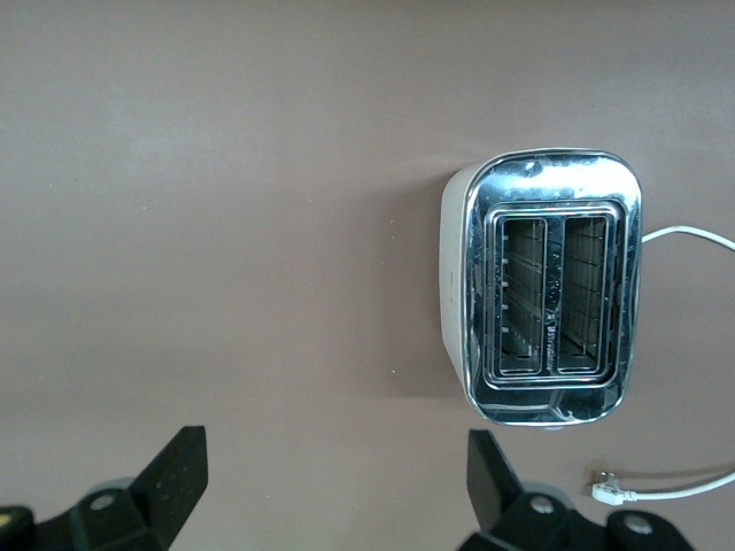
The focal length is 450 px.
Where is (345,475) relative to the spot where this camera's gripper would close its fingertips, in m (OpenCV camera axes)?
(-0.025, 0.218, 0.455)

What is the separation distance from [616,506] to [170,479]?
68.7 cm

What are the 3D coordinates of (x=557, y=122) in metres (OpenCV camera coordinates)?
(0.226, -0.188, 0.535)

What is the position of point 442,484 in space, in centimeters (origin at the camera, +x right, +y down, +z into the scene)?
(10.1, 29.1, 61.9)

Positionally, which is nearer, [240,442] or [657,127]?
[657,127]

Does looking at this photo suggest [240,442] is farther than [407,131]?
Yes

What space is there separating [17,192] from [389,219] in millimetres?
475

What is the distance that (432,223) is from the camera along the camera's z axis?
55.8 centimetres

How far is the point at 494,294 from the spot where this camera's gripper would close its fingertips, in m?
0.260

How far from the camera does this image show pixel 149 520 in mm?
113

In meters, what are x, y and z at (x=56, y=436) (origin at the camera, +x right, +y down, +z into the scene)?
(-0.438, 0.223, 0.615)

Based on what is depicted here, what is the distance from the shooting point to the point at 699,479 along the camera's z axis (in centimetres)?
60.8

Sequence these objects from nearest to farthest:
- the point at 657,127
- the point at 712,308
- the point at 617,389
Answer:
the point at 617,389 < the point at 657,127 < the point at 712,308

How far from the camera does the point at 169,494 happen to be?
0.121 m

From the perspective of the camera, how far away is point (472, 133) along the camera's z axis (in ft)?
1.767

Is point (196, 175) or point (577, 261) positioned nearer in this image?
point (577, 261)

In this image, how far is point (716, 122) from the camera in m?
0.532

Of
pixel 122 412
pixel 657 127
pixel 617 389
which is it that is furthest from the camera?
pixel 122 412

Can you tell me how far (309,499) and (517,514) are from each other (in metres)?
0.599

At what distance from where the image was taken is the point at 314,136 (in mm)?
543

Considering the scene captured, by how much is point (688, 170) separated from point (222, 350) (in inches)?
24.95

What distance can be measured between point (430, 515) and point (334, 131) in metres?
0.540

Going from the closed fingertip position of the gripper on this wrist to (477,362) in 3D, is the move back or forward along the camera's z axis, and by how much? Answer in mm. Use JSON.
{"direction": "forward", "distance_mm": 239}

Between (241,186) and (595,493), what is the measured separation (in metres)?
0.625

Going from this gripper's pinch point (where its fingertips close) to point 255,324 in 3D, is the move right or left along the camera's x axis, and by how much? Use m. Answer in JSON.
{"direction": "left", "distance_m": 0.140}

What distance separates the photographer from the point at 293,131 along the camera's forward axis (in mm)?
543

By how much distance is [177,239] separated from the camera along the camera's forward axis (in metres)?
0.567
